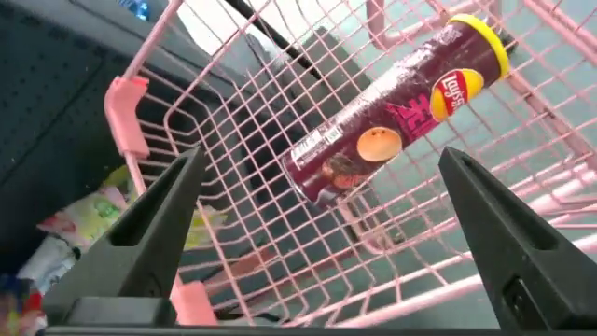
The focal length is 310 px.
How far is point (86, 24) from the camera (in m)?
0.387
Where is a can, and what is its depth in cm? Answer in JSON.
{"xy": [430, 83], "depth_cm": 26.3}
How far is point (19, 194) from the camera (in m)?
0.577
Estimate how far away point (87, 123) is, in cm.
49.7
